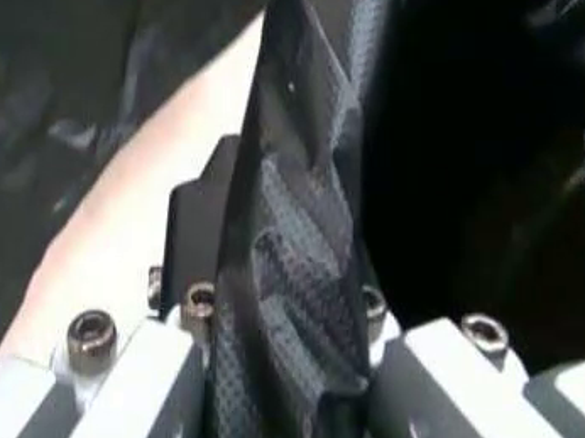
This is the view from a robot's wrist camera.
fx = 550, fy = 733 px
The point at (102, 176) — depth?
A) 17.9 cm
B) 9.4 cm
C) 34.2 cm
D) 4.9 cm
C
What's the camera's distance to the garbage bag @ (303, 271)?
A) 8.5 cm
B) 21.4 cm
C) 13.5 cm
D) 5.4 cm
A
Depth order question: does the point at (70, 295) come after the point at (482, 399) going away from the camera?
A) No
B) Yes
B
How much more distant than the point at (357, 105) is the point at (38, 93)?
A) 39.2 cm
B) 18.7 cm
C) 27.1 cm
B
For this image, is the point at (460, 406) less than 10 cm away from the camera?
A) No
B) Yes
B
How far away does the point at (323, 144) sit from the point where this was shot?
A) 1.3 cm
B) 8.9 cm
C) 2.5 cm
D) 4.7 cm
B
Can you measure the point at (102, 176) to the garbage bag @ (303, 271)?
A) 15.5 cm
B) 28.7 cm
B
